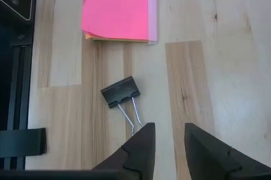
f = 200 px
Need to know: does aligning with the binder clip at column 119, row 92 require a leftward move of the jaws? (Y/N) Y
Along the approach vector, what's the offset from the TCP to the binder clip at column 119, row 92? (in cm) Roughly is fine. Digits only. 8
